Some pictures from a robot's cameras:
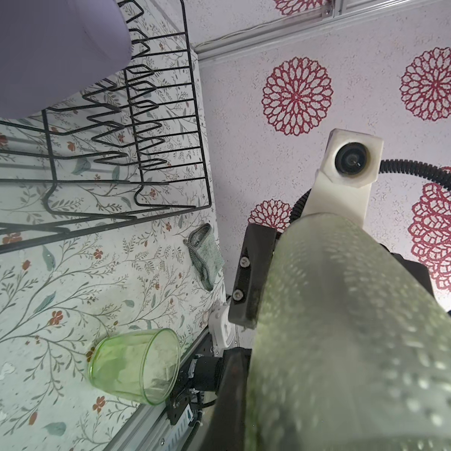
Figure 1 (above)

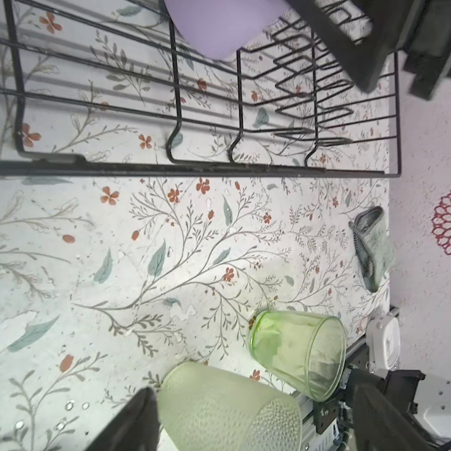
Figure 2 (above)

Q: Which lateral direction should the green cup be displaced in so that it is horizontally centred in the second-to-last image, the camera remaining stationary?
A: Right
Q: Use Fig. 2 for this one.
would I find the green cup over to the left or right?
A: Right
